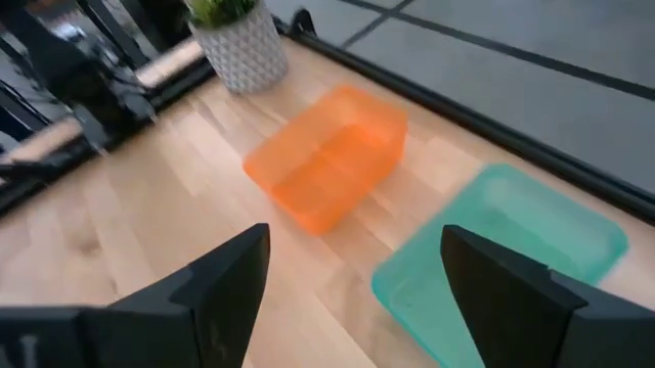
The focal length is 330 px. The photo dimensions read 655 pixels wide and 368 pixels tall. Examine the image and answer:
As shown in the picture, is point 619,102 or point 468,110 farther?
point 619,102

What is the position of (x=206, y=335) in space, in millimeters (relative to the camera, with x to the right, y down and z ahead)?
(-23, 29, 63)

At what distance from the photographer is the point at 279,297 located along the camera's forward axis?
1.243 feet

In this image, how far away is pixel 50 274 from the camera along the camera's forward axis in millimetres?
478

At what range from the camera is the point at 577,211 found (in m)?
0.296

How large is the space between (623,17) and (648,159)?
1.066 metres

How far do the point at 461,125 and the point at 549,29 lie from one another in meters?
2.092

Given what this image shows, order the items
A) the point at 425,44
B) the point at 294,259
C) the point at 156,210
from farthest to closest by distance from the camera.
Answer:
the point at 425,44 → the point at 156,210 → the point at 294,259

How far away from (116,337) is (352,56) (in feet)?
1.993

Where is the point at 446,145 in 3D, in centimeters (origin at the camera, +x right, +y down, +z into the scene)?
(16.2, -5.1, 44.9)

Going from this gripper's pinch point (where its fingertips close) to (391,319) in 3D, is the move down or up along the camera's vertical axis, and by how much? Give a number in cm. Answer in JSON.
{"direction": "down", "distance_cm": 12.1}

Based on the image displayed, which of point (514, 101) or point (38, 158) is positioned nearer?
point (38, 158)

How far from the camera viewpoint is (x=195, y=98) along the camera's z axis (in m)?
0.660

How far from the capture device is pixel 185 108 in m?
0.647

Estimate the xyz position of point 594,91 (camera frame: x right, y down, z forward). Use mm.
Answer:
(1330, -455, 1635)

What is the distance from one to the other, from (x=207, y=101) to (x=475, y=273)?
0.646m

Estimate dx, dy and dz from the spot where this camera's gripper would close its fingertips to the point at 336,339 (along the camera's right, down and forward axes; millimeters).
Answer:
(-1, 142, 230)

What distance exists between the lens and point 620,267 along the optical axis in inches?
12.47

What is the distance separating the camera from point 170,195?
1.696 feet

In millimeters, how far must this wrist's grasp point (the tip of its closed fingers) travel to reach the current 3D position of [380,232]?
297

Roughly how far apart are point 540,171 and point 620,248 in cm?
14.6

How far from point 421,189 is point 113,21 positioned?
2.098 meters

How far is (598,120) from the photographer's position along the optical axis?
1.533 m

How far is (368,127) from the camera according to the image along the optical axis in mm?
462

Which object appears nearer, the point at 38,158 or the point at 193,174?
the point at 193,174

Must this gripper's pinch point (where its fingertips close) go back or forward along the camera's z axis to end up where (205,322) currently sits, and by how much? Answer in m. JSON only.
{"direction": "back", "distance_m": 0.047}

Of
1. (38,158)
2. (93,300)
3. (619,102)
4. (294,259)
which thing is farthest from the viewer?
(619,102)
